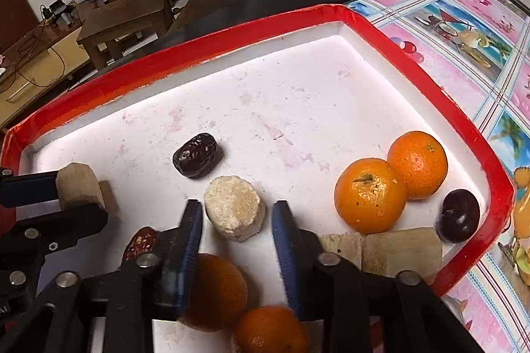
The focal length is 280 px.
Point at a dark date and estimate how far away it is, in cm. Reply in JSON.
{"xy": [198, 161], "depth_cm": 14.8}
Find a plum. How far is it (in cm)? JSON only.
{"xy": [458, 215], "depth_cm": 10.4}
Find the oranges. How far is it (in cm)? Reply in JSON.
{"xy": [391, 188], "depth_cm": 10.6}
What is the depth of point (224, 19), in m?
0.257
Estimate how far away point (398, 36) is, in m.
0.220
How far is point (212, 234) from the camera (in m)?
0.137
